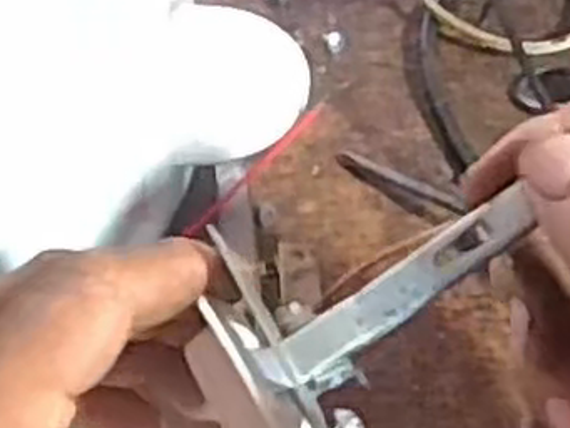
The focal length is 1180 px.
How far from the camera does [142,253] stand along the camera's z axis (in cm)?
25.8

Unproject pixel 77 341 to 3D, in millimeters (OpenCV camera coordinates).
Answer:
(-41, 25, 235)

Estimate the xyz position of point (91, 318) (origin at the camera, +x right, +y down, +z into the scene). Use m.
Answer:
(-0.039, 0.021, 0.240)

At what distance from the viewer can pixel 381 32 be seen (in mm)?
464

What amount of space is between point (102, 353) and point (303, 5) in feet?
0.87

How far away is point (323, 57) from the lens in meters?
0.46

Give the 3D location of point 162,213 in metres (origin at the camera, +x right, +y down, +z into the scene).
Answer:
(-0.040, 0.000, 0.389)

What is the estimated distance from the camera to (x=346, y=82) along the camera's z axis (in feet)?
1.48

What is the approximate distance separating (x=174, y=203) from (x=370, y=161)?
74mm

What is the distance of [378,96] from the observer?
0.44 metres

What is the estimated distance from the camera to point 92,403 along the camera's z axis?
0.30 m

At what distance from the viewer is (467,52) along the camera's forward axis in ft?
1.50

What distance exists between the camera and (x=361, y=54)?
457 millimetres

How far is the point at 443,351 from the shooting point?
1.218 feet

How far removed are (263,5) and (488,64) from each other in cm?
9.2
